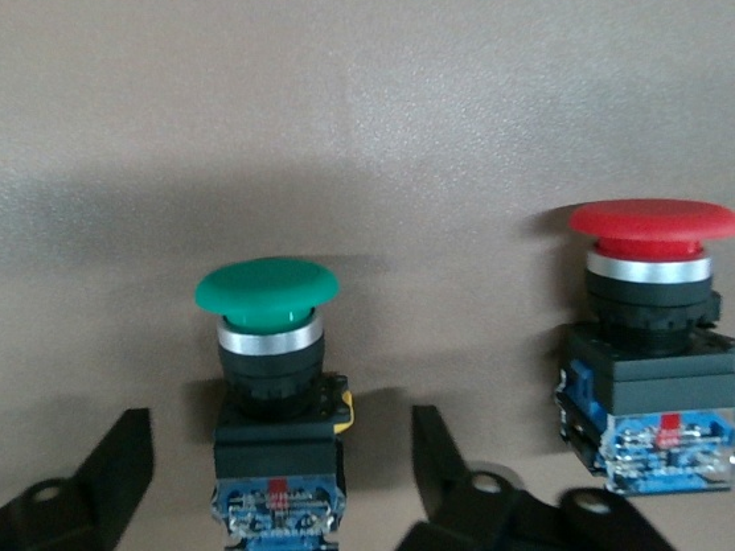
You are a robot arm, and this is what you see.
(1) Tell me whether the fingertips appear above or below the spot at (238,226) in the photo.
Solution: below
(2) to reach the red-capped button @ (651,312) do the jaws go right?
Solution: yes
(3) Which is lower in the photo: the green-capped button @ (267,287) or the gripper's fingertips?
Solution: the gripper's fingertips
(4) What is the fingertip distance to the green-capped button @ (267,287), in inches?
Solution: approx. 2.2 inches
